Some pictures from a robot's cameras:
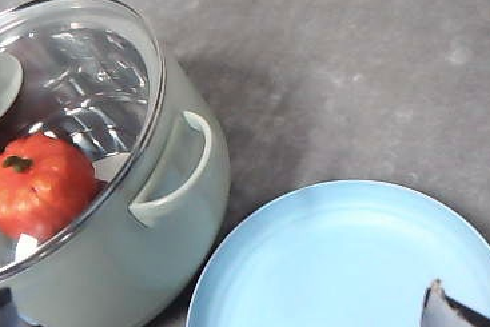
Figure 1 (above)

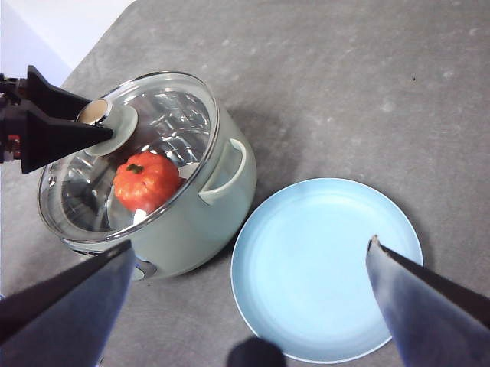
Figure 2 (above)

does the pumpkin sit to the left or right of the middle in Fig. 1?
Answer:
left
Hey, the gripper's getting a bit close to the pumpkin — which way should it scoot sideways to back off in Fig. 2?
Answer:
right
